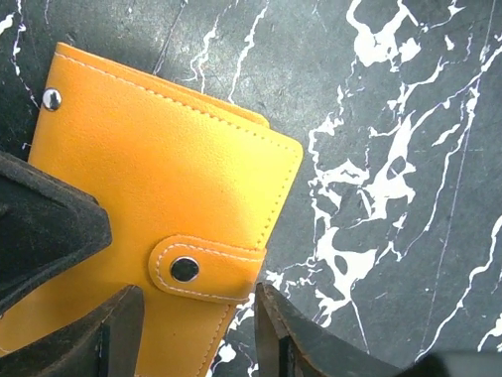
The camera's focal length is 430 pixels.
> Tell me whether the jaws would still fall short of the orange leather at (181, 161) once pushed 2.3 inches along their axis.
no
